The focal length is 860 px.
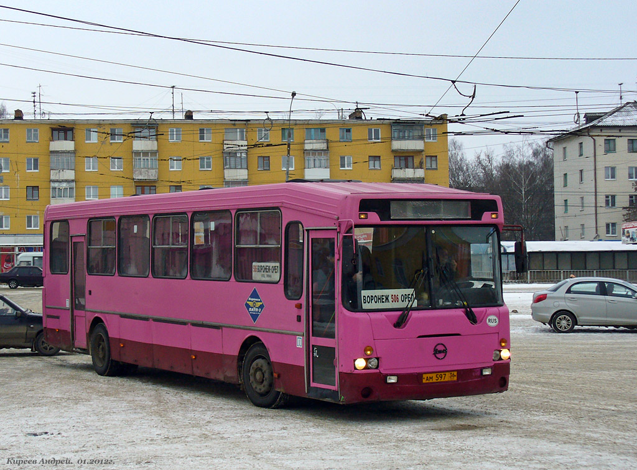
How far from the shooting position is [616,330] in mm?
23891

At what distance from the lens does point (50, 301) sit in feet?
54.1

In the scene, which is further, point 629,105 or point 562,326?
point 629,105

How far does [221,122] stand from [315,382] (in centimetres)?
6612

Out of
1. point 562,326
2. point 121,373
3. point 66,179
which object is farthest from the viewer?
point 66,179

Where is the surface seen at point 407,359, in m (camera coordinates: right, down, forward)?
(0.96, 1.34, 9.28)

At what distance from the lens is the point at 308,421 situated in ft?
30.9

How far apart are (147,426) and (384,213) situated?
11.3 ft

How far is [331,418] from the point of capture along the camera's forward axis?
9.68m

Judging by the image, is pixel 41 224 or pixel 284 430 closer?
pixel 284 430

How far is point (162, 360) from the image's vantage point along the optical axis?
12859 millimetres

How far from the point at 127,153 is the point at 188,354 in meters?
65.4

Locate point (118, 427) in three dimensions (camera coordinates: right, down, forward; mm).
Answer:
(-2106, 2028, 9031)

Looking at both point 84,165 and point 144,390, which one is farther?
point 84,165

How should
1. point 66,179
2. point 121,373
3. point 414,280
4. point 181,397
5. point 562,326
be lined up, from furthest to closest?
point 66,179 → point 562,326 → point 121,373 → point 181,397 → point 414,280

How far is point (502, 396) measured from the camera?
37.2ft

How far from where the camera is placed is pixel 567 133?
2109cm

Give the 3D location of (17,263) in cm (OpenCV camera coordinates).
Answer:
(-2348, 221, 6694)

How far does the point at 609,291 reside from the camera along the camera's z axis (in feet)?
73.9

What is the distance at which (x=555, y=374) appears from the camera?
1371 centimetres

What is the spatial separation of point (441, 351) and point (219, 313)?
11.1ft

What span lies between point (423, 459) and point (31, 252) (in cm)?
6472

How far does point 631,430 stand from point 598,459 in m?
1.77
